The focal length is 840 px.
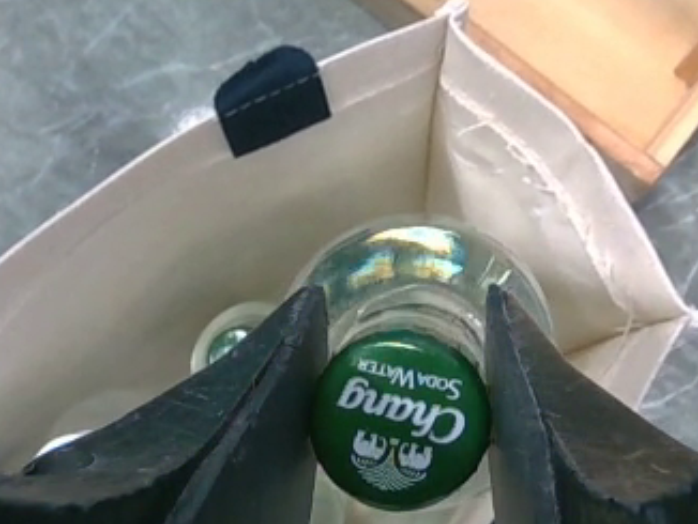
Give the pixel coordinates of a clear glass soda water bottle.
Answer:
[401, 420]

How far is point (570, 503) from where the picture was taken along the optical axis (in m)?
0.032

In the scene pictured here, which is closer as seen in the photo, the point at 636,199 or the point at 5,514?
the point at 5,514

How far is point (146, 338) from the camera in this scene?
41.2 cm

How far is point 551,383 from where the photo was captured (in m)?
0.102

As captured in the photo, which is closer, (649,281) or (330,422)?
(330,422)

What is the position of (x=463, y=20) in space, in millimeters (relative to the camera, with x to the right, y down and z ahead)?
(41, -86, 291)

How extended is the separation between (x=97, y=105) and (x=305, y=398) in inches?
19.66

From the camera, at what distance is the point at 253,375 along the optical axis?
0.339 ft

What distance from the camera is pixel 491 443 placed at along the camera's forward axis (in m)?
0.080

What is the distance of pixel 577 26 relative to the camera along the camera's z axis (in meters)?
0.548

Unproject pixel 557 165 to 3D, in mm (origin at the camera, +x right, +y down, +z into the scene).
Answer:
(74, -34, 292)

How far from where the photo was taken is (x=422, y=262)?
156mm

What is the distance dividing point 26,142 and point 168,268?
237mm

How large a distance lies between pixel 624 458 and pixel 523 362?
0.116 ft

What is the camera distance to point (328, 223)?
1.413 ft

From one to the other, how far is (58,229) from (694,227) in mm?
402

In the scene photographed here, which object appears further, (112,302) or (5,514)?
(112,302)
